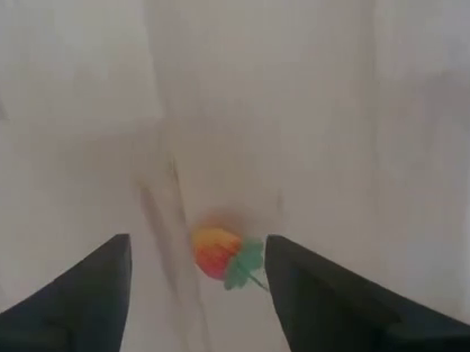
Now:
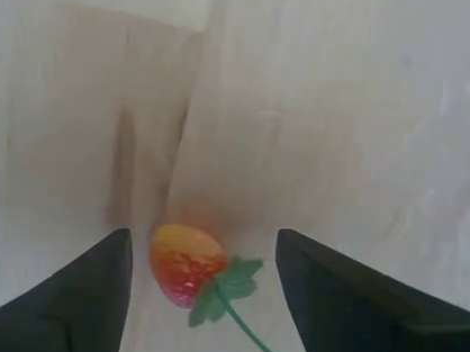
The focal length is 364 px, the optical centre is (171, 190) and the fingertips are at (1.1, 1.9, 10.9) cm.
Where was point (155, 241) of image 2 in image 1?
[194, 241]
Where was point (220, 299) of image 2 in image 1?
[243, 271]
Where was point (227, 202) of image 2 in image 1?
[228, 209]
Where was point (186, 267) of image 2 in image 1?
[218, 257]
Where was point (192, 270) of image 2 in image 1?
[223, 257]
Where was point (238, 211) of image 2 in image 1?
[240, 212]
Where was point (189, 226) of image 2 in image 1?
[210, 231]
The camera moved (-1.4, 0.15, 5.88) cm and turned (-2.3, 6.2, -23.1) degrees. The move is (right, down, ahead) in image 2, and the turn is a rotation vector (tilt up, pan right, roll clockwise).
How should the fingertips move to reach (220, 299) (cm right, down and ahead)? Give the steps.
Match in image 1: (243, 271)
Lens distortion: small
Without the rotation = (243, 271) rotated by (2.3, -6.2, 23.1) degrees = (170, 269)
Shift in x = 170 - 220 = -50 px
Pixels from centre = 170 - 171 = -1 px
Depth = (focal length * move right - pixels from centre * move ahead) / shift = (364 * (-1.4) - (-1) * 5.88) / (-50) = (-509.6 - (-5.88)) / (-50) = -503.72 / (-50) = 10.1 cm
Right of the camera = (x - centre x) * depth / focal length = (220 - 171) * 10.1 / 364 = 1.4 cm
Down from the camera = (y - centre y) * depth / focal length = (299 - 190) * 10.1 / 364 = 3.0 cm
From the fingertips = (right, down, depth) - fingertips = (1.4, 3.0, 10.1) - (1.1, 1.9, 10.9) = (0.3, 1.1, -0.8) cm
Between the fingers? yes
